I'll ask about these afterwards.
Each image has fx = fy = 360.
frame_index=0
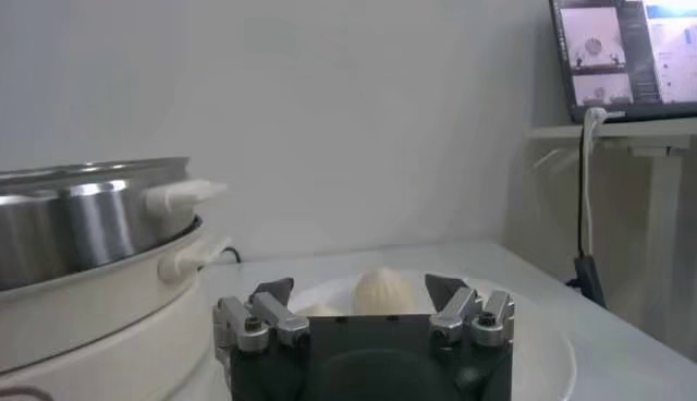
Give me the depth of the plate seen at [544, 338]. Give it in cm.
I'd say 35.8 cm.
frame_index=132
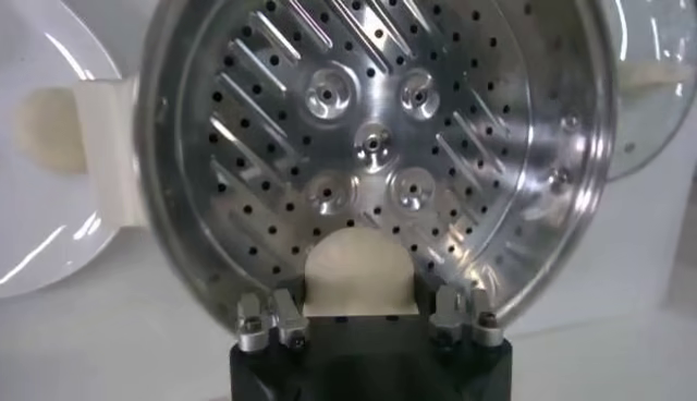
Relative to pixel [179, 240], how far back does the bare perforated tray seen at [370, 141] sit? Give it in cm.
Just about 7.4 cm.
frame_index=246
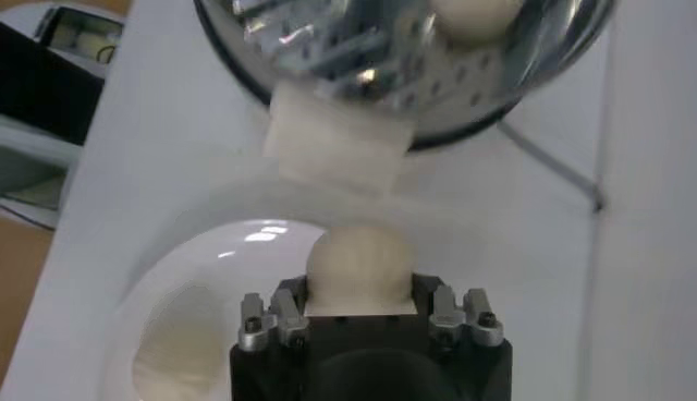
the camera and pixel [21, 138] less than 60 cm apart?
no
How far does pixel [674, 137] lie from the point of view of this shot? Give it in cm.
41.1 cm or so.
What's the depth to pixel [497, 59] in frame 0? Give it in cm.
I'd say 70.8 cm.
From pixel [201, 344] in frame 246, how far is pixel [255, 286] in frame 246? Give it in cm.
About 7.7 cm, straight-line.
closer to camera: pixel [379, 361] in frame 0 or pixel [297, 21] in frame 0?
Pixel [379, 361] in frame 0, I think.
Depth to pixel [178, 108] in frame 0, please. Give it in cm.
Estimated at 64.1 cm.
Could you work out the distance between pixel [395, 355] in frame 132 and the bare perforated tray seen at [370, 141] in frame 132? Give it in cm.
17.5 cm or so.
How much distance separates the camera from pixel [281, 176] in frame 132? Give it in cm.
Looks like 26.9 cm.
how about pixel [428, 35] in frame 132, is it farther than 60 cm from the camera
no
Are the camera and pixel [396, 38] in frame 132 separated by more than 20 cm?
yes
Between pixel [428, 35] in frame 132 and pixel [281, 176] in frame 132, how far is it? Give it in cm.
About 15.2 cm, straight-line.
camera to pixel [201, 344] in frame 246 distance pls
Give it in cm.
I'd say 36.6 cm.
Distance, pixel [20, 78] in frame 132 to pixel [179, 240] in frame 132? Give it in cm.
The distance is about 28.0 cm.
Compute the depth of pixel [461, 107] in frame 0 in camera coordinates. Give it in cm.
71.4 cm or so.
